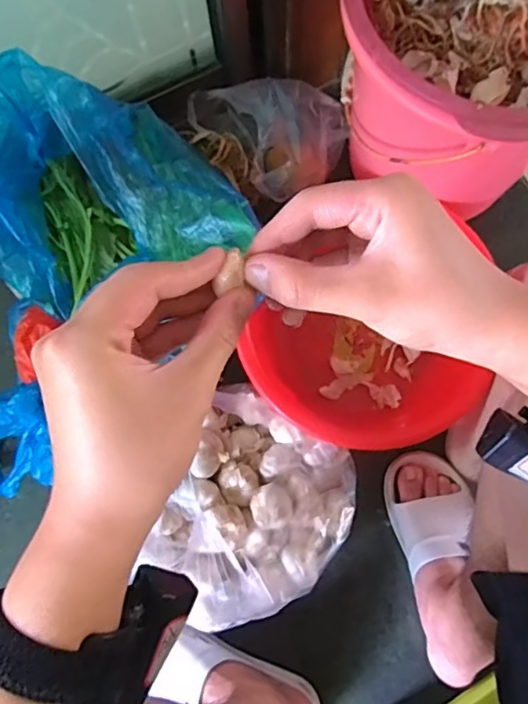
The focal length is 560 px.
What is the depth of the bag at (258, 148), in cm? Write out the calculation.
Opposite edges: (191, 141), (346, 140)
Physical size ≈ 23.2 cm
Apparent size = √((346 - 191)² + (141 - 140)²) = 155 px
Depth = focal length × physical size / apparent size = 560 × 23.2 / 155 = 83.8 cm
